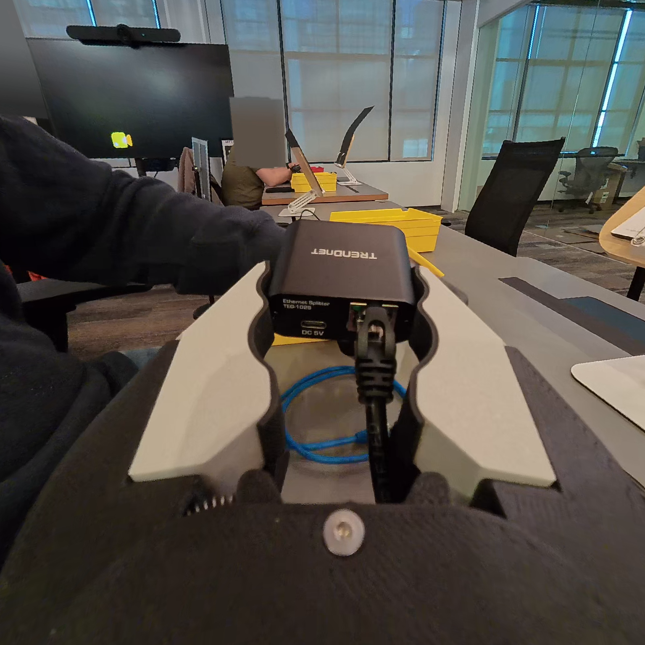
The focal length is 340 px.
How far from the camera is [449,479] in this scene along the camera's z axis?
0.07 meters

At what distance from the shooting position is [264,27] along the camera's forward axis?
4.12m

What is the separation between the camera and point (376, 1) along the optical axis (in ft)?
13.45

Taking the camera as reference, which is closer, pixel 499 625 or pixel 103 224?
pixel 499 625

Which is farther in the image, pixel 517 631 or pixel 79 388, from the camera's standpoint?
pixel 79 388

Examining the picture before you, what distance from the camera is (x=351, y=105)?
4640mm

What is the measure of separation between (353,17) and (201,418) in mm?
5773

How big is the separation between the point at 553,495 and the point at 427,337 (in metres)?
0.05

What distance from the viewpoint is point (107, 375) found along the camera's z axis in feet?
1.45

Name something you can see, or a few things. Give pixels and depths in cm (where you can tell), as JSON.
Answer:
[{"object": "black chair", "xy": [510, 193], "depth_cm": 129.7}, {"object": "black ethernet cord", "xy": [375, 377]}, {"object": "dark sleeve", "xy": [91, 228], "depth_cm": 38.4}, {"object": "dark wall screen", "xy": [135, 97], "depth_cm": 315.8}, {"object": "seated person", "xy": [244, 180]}, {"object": "small black switch", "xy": [342, 272], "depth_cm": 12.0}]

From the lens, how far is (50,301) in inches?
20.98

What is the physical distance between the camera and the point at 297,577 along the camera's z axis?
0.05 metres

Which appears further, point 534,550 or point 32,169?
point 32,169

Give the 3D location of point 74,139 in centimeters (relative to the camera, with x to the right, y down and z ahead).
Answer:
(-234.5, -176.9, 326.5)

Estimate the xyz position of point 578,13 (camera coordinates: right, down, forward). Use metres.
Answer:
(3.578, -4.307, 4.190)

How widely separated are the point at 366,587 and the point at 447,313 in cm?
7.3

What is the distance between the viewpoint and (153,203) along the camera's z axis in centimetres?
38.9

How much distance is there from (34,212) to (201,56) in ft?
12.14
